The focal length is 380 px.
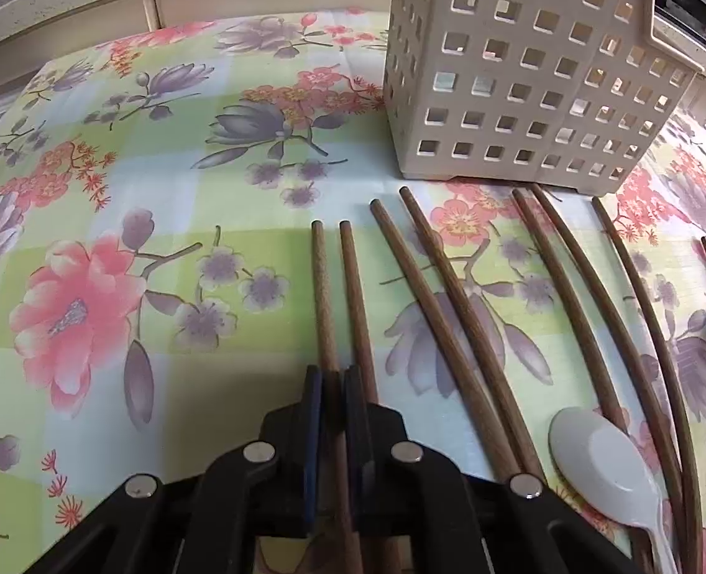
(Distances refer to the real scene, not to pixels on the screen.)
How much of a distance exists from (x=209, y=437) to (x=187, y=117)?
0.601 feet

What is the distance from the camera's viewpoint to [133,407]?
0.392 feet

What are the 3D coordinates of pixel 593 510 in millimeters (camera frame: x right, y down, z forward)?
(96, 87, 110)

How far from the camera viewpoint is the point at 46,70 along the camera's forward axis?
0.828 feet

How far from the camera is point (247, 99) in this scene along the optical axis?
212mm

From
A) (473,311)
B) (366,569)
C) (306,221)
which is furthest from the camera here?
(306,221)

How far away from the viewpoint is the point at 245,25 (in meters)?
0.275

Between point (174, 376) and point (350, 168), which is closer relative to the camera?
point (174, 376)

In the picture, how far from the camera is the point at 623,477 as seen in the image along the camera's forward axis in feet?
0.329

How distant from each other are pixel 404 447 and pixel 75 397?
0.415 ft

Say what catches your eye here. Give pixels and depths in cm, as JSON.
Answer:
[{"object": "cream plastic utensil basket", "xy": [521, 50], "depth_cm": 11.6}, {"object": "round brown wooden chopstick", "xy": [326, 304], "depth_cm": 14.5}, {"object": "glossy white spoon", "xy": [605, 466], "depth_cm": 10.5}]

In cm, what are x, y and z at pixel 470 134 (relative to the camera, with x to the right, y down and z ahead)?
(5.3, -6.8, 15.6)

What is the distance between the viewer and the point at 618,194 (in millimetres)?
201

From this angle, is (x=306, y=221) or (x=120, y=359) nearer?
(x=120, y=359)

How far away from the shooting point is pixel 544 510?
0.184ft

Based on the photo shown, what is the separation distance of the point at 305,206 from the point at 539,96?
11.6 centimetres

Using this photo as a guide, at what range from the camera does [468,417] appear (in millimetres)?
128

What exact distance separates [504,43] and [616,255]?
0.417ft
